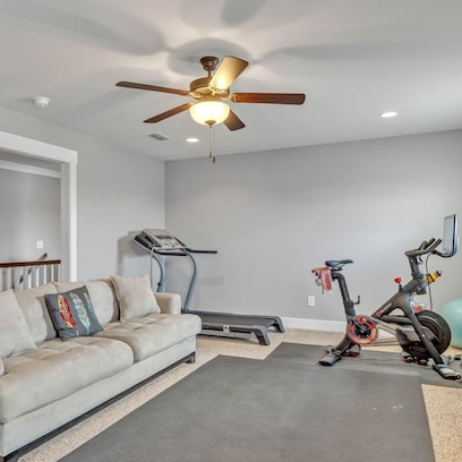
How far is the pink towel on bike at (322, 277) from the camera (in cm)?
410.9
